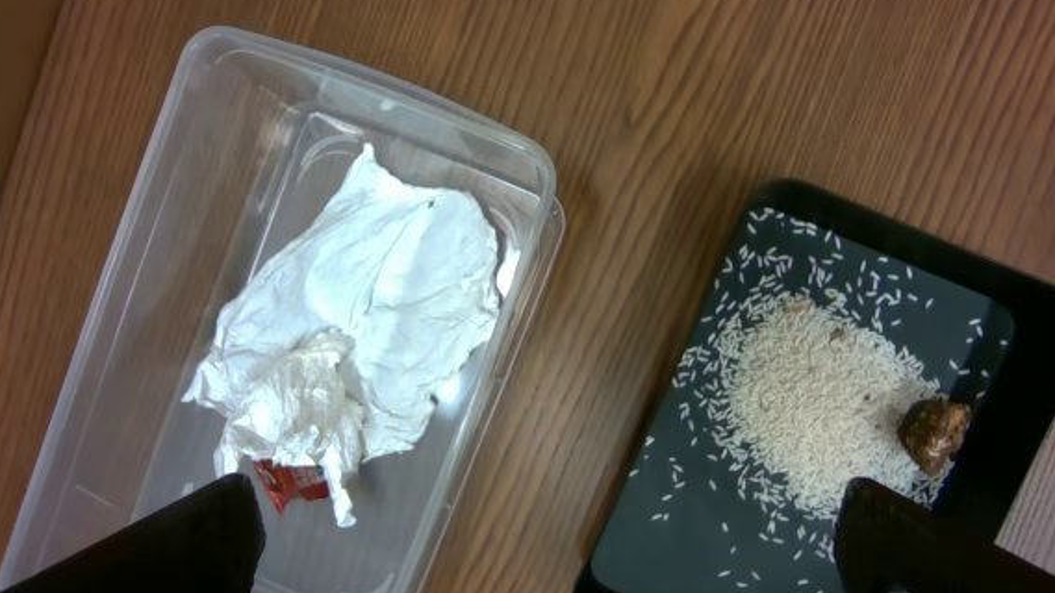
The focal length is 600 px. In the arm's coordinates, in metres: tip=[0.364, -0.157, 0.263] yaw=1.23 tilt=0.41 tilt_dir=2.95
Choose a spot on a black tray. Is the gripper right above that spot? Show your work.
Black tray: pixel (651, 580)
Going straight down, the gripper lands at: (577, 335)
Offset right in the image ≈ 0.045 m
Offset up in the image ≈ -0.148 m
Image right, in the arm's axes = (cos(yaw), sin(yaw)) = (cos(1.23), sin(1.23)) = (0.334, 0.942)
Image up, in the arm's axes = (-sin(yaw), cos(yaw)) = (-0.942, 0.334)
Move = offset right × image right + offset up × image up = 0.045 × (0.334, 0.942) + (-0.148) × (-0.942, 0.334) = (0.154, -0.007) m
New position = tip + move = (0.364, -0.157) + (0.154, -0.007) = (0.518, -0.164) m
Length of the move = √(0.154² + (-0.007)²) = 0.154 m
Lined up (within 0.02 m)? 0.154 ≥ 0.02, so no
